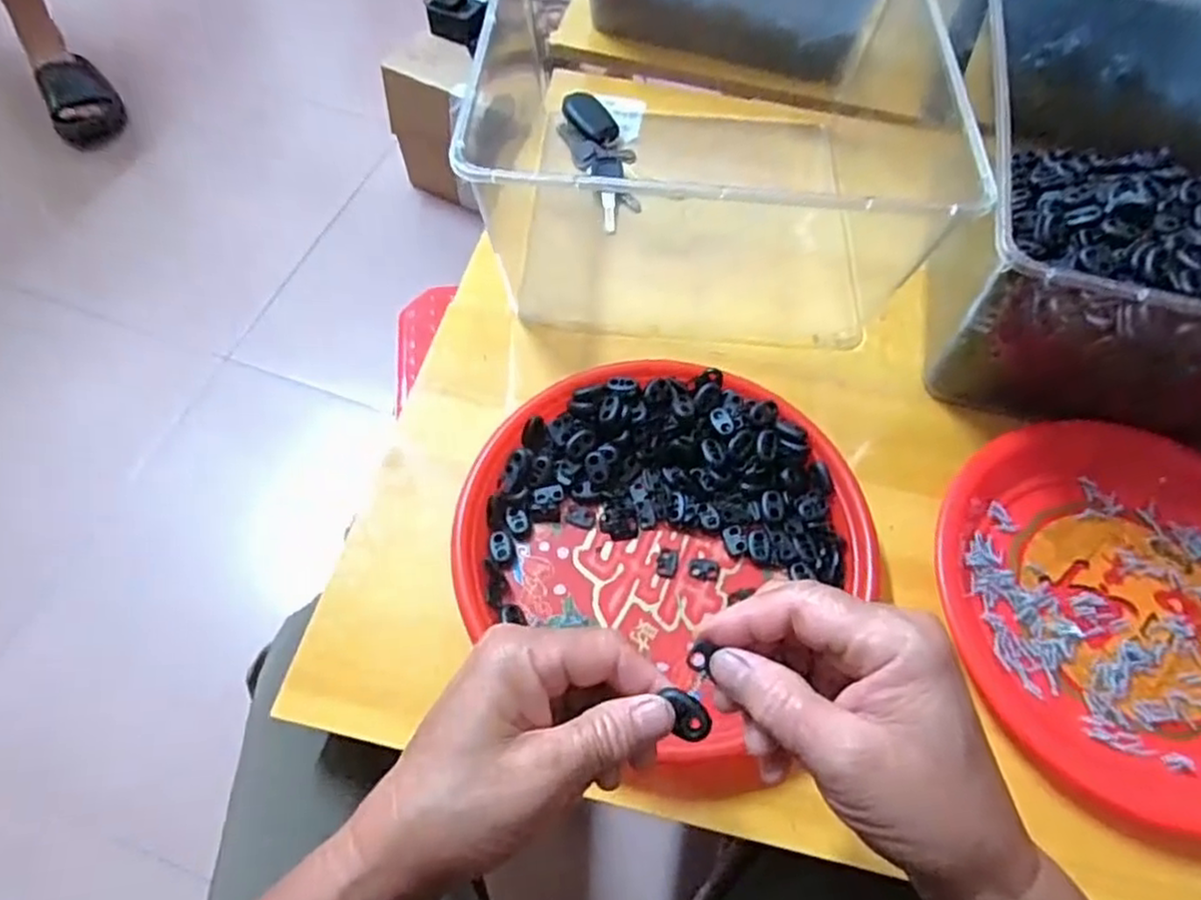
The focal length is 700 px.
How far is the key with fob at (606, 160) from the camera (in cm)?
58.7
